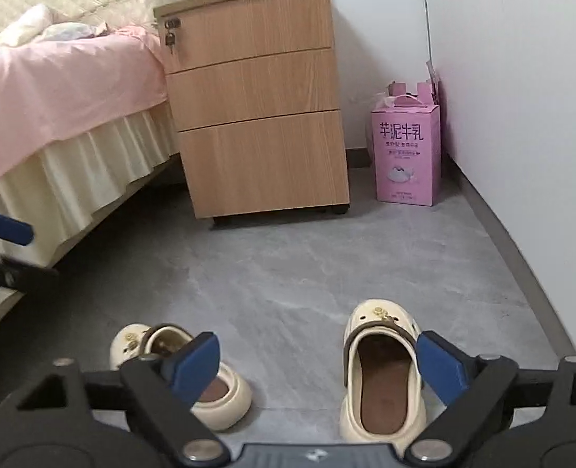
> What depth would a depth sensor at the camera report for the white wall near x=548, y=77, in millimetres? Number only.
393
> Distance, the pink carton near x=409, y=156 to the point at x=170, y=150, in millimetres? Number only.
677
> Is the grey floor near x=312, y=256 nearer than 500mm to the camera or not? Answer yes or no.
No.
> How far apart, point to point, are the white wall near x=548, y=77 and the bed near x=23, y=93, in millimetres? Number only.
820
